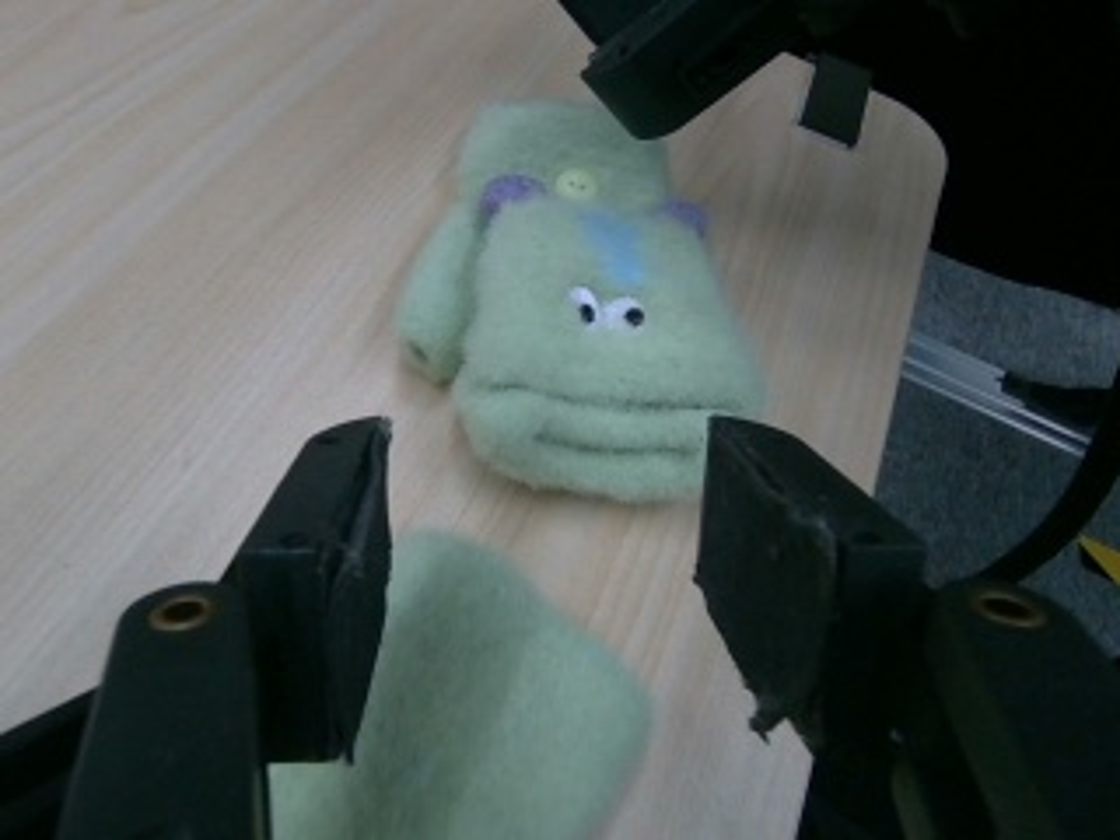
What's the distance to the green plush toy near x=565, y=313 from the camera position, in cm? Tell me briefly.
In this image, the depth of the green plush toy near x=565, y=313 is roughly 16.7 centimetres.
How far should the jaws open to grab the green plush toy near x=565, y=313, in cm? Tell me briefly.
For the green plush toy near x=565, y=313, the width is 8.8 centimetres.
